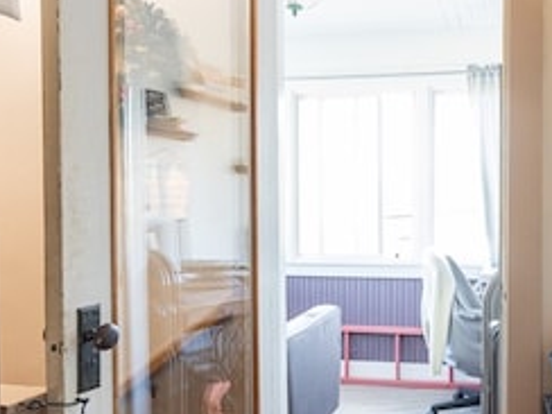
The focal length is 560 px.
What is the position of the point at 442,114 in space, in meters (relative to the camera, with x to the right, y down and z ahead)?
(1.24, -0.69, 3.95)

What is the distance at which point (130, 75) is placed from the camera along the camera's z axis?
153cm

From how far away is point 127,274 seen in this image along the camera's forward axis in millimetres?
1507

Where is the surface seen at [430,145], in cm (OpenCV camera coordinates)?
(116, -45, 398)

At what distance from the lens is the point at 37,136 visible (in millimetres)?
2162

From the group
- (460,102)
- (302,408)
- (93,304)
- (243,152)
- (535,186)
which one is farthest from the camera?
(460,102)

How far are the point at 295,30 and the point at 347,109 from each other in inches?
26.1

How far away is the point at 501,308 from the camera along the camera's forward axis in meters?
1.74

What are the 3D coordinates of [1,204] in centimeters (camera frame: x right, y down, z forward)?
(-85, 0, 218)

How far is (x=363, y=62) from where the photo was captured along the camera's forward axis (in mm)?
4103

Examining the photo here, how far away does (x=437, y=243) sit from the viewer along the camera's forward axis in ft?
13.0

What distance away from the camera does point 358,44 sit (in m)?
4.12

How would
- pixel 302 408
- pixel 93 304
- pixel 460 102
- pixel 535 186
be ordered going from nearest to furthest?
pixel 93 304
pixel 535 186
pixel 302 408
pixel 460 102

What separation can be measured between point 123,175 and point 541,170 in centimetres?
115

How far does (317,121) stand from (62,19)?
10.6 ft

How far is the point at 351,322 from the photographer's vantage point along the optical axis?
13.4 feet

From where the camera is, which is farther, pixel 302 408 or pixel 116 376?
pixel 302 408

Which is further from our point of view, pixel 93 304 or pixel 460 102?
pixel 460 102

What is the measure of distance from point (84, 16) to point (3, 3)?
133mm

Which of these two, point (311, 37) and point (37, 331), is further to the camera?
point (311, 37)

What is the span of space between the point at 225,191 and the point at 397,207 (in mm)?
2533

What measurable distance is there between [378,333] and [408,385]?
1.41ft

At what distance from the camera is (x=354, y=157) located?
428 centimetres
